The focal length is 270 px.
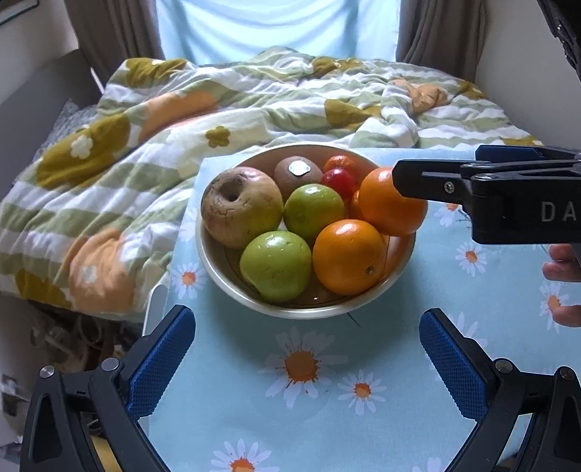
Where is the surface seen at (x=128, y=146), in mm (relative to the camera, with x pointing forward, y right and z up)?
(635, -473, 255)

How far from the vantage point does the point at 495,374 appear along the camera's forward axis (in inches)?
2.18

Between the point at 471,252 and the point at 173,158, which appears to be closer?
the point at 471,252

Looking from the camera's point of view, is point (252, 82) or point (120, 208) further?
point (252, 82)

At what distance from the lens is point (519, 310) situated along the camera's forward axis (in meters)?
0.18

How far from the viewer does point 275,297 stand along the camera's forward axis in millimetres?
186

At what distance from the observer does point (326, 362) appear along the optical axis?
7.39 inches

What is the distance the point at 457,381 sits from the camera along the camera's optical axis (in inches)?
2.70

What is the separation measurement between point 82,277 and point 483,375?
68.1 cm

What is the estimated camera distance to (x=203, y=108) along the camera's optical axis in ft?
2.37

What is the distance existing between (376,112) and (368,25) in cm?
87.8

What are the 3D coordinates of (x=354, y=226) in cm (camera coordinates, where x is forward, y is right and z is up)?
(18.1, 4.4, 0.6)

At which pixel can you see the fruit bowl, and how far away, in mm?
[224,279], 200 mm

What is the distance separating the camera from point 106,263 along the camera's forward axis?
18.95 inches

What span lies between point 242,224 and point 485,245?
0.25m

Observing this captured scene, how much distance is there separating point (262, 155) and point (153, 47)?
4.217 ft

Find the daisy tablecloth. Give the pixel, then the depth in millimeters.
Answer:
[311, 421], 161 millimeters

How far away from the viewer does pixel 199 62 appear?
1.20m

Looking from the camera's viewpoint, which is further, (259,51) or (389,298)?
(259,51)
